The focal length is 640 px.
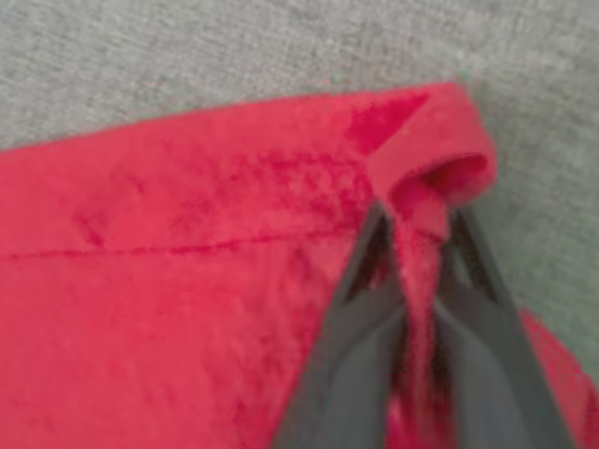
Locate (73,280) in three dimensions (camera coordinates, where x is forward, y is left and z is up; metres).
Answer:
(0.119, 0.038, -0.009)

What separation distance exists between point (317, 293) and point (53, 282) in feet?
0.160

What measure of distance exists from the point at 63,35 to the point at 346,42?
5.0cm

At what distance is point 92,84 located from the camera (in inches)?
4.49

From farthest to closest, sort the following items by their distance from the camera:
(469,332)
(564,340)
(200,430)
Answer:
(200,430) → (564,340) → (469,332)

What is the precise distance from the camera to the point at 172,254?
112 mm

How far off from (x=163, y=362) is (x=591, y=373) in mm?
70

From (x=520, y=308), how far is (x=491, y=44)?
0.041m

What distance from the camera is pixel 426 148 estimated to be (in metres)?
0.084

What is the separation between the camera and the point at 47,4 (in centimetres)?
11.5

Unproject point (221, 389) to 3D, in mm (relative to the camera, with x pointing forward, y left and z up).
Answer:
(111, 12, -27)

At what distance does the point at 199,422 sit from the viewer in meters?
0.113

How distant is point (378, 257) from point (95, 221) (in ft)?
0.172

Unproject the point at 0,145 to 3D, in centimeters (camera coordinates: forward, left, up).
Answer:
(12.2, 5.2, 1.4)

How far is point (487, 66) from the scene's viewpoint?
0.092 m

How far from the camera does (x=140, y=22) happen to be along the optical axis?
110mm

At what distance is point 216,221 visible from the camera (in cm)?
10.7

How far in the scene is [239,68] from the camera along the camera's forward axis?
0.105 metres

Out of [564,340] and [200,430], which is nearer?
[564,340]

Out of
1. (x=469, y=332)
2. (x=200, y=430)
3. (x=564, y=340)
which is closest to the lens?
(x=469, y=332)

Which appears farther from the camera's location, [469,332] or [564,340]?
[564,340]

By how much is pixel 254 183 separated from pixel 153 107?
23mm

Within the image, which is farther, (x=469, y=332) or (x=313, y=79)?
(x=313, y=79)
